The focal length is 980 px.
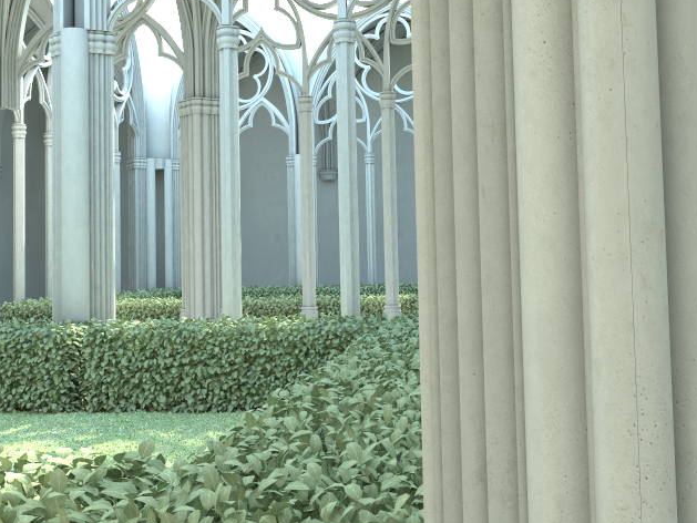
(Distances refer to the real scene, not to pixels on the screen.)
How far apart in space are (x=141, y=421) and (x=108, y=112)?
3.61 metres

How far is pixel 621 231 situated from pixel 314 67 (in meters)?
14.0

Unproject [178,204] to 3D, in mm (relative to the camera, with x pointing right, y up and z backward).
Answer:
(-4159, 1408, -24151)

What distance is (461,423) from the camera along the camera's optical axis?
5.81 ft

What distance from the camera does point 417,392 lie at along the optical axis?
4.04 metres

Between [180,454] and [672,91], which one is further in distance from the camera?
[180,454]

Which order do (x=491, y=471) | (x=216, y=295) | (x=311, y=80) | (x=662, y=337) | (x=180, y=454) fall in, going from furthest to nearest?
(x=311, y=80)
(x=216, y=295)
(x=180, y=454)
(x=491, y=471)
(x=662, y=337)

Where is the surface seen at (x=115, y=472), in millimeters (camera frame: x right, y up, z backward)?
(-696, -629, -3002)

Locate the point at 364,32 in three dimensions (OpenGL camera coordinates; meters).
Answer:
(0.40, 5.87, -24.89)

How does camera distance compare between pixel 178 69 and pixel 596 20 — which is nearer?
pixel 596 20

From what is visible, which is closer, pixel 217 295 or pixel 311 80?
pixel 217 295

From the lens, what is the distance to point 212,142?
15.3m

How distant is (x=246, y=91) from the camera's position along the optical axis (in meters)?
28.2

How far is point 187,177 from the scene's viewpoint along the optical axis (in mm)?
15327

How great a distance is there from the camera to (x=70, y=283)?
10506 millimetres

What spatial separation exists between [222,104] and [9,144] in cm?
1713

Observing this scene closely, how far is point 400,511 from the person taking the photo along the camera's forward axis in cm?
242

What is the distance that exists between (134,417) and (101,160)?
10.0 ft

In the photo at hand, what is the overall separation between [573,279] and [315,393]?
2681 millimetres

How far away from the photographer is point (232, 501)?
94.0 inches

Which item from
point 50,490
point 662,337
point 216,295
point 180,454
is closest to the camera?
point 662,337

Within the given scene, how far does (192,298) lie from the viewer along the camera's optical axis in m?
15.2

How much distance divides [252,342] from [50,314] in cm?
765
